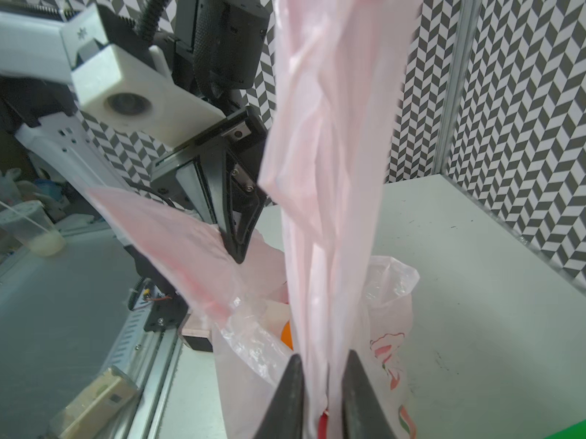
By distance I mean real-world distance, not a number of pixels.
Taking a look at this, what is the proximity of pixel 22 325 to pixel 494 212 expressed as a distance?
1.08 meters

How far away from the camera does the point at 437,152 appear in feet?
2.44

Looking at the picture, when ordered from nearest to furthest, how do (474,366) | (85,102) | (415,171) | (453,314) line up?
(85,102) → (474,366) → (453,314) → (415,171)

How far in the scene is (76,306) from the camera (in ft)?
1.85

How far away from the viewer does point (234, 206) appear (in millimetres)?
208

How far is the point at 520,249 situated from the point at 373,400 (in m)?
0.63

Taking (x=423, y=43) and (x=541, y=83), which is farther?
(x=423, y=43)

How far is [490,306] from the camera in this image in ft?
1.32

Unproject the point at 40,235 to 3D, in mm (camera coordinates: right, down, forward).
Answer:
(-667, 40, 698)

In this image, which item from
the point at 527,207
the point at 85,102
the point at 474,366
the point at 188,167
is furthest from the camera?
the point at 527,207

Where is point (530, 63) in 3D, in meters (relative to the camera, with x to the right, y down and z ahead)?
(0.452, -0.281, 0.448)

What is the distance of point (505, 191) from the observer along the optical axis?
1.748ft

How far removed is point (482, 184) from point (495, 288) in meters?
0.28

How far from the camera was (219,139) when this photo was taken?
190mm

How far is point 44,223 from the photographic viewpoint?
2.303ft

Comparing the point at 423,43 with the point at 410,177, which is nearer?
the point at 423,43

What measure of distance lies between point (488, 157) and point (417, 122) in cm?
20.8

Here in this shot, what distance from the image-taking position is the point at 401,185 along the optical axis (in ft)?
2.51

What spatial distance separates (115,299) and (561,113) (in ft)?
3.07

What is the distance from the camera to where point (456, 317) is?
39.8 cm

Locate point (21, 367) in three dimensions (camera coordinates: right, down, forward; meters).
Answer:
(-0.488, 0.249, 0.468)

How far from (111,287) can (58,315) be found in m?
0.10

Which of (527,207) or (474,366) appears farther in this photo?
(527,207)
